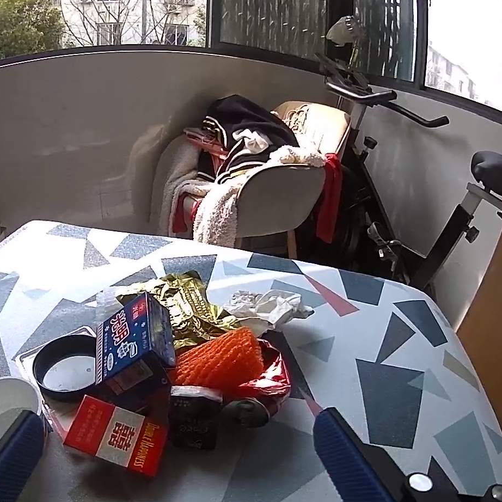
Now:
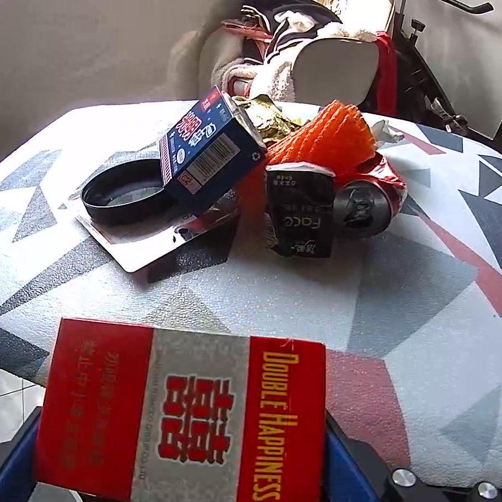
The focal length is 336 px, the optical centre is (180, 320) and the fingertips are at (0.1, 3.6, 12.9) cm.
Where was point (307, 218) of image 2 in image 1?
[197, 427]
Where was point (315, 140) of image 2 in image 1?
[212, 370]
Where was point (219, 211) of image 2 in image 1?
[137, 403]
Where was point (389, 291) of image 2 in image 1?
[257, 475]
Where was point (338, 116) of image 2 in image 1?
[230, 352]
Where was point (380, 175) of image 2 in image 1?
[265, 384]
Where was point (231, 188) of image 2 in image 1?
[144, 398]
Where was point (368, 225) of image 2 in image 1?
[251, 422]
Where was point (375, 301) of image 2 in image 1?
[243, 485]
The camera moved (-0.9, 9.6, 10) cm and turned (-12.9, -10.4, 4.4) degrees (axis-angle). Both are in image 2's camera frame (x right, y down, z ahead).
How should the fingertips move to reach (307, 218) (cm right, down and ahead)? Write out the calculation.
Same point in image 1: (197, 427)
Lens distortion: too large to triangulate
Depth by eye ≈ 21.0 cm
Right of the camera ≈ 8.7 cm
Down from the camera ≈ -6.9 cm
Offset = (right, down, depth) − fingertips = (8.7, -6.9, 21.0) − (0.1, 3.6, 12.9) = (8.6, -10.5, 8.1) cm
Between the fingers? no
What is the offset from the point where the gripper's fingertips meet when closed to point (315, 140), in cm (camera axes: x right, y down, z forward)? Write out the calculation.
Same point in image 1: (212, 370)
Lens distortion: too large to triangulate
Depth by eye ≈ 19.3 cm
Right of the camera ≈ 9.3 cm
Down from the camera ≈ -12.4 cm
Offset = (right, down, depth) − fingertips = (9.3, -12.4, 19.3) − (0.1, 3.6, 12.9) = (9.2, -16.0, 6.4) cm
Between the fingers? no
